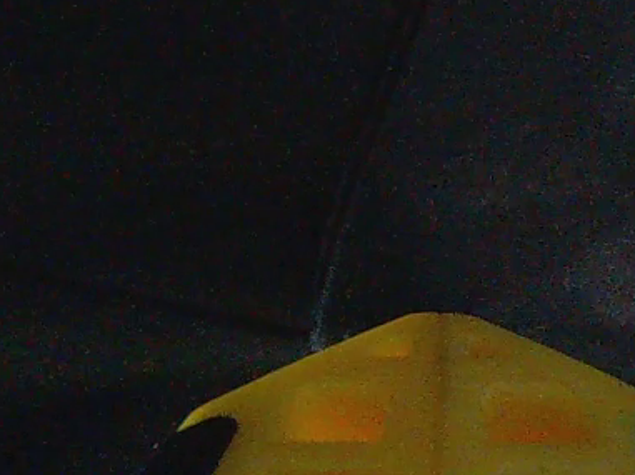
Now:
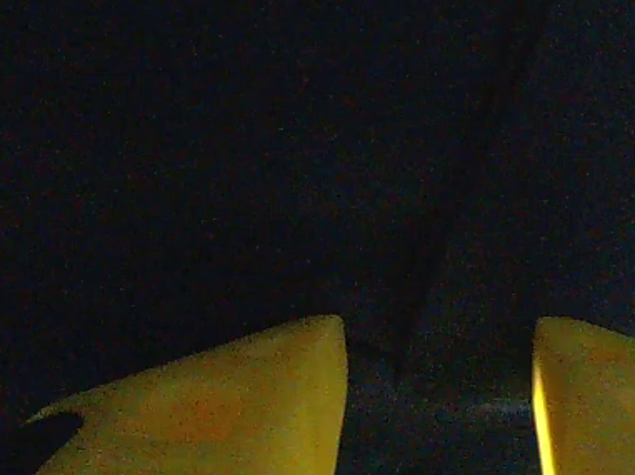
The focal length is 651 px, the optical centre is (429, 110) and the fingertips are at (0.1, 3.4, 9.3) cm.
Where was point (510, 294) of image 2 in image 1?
[411, 258]
